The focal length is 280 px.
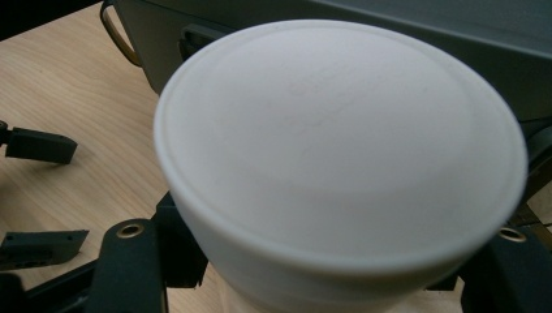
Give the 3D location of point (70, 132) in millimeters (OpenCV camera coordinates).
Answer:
(-174, -21, 239)

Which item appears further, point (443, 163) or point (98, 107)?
point (98, 107)

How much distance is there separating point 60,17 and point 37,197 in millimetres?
343

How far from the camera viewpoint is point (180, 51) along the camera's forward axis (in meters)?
0.15

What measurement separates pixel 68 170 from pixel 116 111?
0.07 m

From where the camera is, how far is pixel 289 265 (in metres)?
0.05

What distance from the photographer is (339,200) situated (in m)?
0.06

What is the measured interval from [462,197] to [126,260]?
74 millimetres

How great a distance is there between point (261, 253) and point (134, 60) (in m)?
0.23

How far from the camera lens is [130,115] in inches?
9.91

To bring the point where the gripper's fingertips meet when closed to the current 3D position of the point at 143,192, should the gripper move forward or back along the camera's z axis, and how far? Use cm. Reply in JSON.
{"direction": "forward", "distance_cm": 8.6}

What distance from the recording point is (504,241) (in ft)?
0.23

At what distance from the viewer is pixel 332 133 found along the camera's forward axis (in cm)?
6.4

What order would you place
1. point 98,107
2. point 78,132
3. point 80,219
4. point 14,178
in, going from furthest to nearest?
point 98,107 > point 78,132 > point 14,178 > point 80,219

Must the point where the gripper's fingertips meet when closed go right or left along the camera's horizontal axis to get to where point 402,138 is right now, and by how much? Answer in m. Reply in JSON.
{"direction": "right", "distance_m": 0.020}

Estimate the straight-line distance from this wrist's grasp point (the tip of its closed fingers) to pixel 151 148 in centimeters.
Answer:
15.7

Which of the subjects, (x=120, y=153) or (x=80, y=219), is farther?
(x=120, y=153)

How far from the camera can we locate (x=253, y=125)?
0.215 ft

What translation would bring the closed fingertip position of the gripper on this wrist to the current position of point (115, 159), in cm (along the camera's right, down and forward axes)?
(-13.3, -0.6, 10.6)

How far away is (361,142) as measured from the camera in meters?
0.06

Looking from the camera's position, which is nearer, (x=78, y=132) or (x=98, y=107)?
(x=78, y=132)

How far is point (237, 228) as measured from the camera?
5.2 cm

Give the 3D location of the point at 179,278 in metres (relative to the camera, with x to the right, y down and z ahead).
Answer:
(-0.029, 0.036, 0.084)

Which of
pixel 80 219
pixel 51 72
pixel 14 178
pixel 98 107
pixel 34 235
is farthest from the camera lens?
pixel 51 72

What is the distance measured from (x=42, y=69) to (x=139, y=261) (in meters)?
0.34

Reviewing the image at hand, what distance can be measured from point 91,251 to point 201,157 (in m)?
0.16

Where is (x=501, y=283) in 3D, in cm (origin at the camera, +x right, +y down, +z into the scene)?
(4.9, 2.7, 6.0)
